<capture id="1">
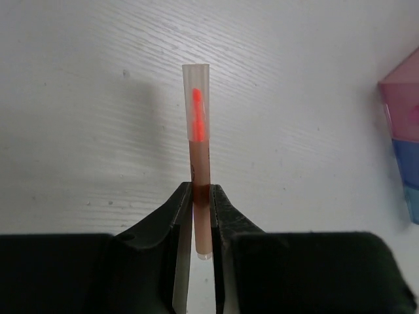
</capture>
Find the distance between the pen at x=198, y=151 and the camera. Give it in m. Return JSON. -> {"answer_m": 0.137}
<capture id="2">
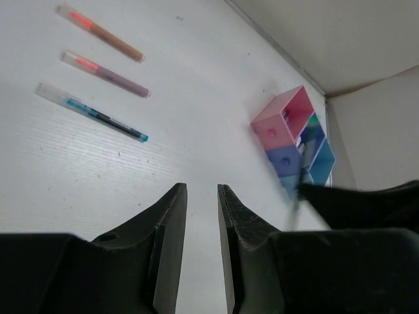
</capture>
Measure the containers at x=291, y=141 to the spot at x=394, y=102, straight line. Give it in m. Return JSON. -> {"answer_m": 0.525}
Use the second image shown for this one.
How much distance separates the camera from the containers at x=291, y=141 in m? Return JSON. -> {"answer_m": 0.528}
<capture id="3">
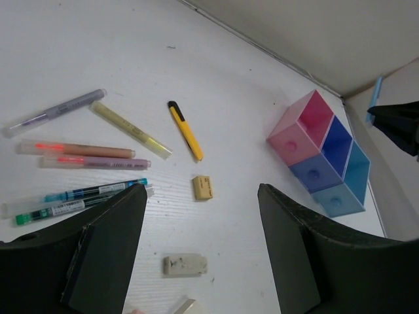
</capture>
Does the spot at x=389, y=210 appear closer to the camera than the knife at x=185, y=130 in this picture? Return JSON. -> {"answer": false}
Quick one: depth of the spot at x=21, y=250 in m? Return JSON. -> {"answer_m": 0.052}
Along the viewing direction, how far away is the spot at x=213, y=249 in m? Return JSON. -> {"answer_m": 0.349}
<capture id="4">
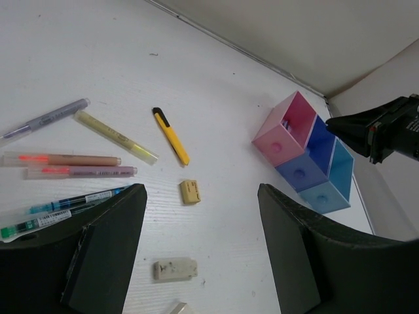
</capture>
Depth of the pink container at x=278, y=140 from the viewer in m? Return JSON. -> {"answer_m": 0.490}
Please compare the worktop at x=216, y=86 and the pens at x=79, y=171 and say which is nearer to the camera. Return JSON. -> {"answer": "pens"}
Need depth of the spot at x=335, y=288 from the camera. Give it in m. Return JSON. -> {"answer_m": 0.061}
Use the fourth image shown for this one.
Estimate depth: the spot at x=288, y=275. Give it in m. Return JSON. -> {"answer_m": 0.092}
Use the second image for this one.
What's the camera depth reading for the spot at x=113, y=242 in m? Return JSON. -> {"answer_m": 0.066}
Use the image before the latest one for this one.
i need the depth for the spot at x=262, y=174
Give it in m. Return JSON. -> {"answer_m": 0.467}
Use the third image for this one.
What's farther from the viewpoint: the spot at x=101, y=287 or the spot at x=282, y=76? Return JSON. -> {"answer": "spot at x=282, y=76"}
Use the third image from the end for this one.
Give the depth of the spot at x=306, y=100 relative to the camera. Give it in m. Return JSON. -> {"answer_m": 0.626}
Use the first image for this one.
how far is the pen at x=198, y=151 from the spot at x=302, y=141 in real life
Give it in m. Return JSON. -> {"answer_m": 0.129}
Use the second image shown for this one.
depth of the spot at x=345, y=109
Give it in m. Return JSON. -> {"answer_m": 0.913}
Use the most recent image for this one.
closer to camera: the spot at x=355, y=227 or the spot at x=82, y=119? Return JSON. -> {"answer": "spot at x=82, y=119"}
